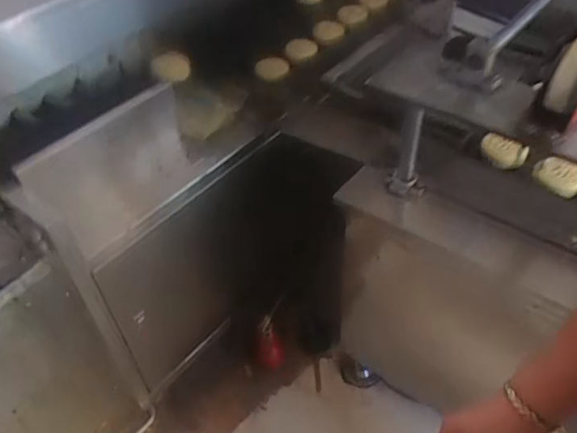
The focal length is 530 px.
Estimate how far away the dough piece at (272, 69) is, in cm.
109.4
